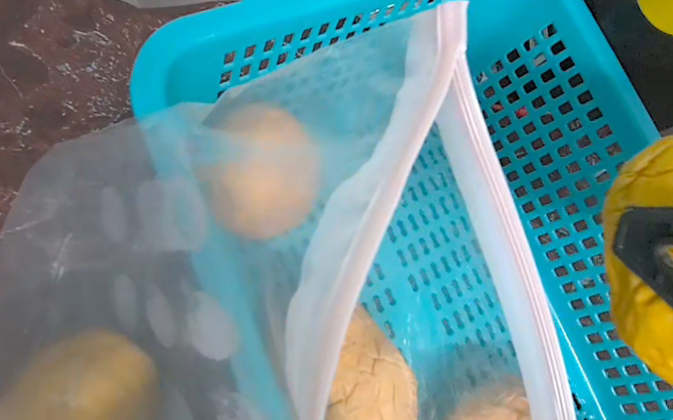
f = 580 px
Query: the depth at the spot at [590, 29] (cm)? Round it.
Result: 33 cm.
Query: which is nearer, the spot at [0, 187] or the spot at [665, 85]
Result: The spot at [0, 187].
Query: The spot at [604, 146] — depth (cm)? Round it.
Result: 35 cm.
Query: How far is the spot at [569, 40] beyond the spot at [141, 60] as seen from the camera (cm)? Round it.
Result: 11 cm.
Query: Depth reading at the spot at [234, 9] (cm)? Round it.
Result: 25 cm.
